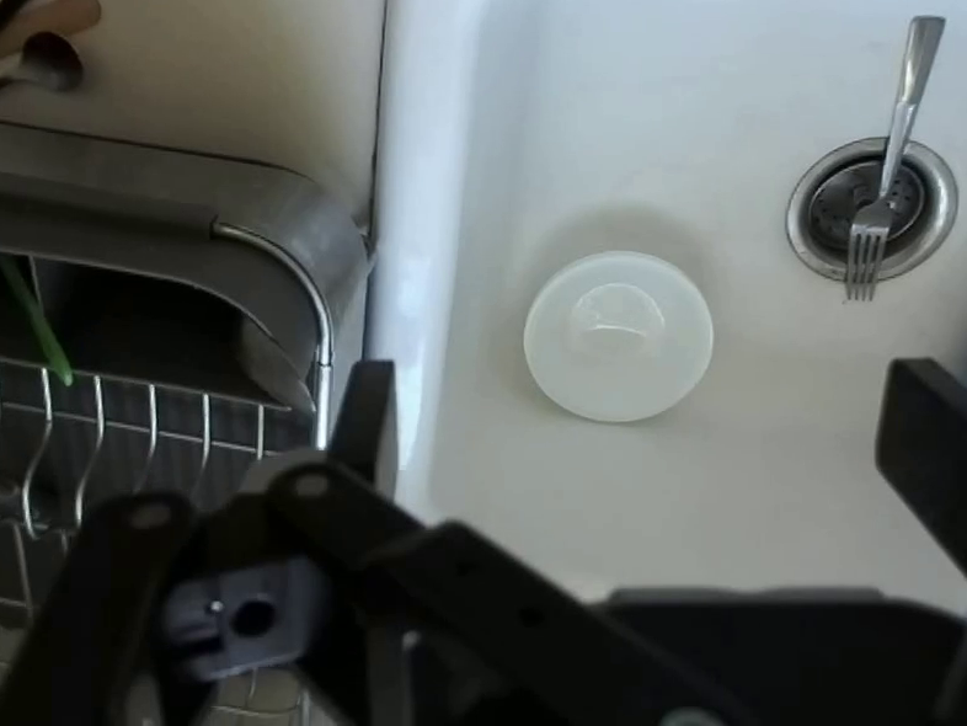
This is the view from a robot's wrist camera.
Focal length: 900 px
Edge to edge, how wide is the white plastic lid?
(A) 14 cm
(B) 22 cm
(A)
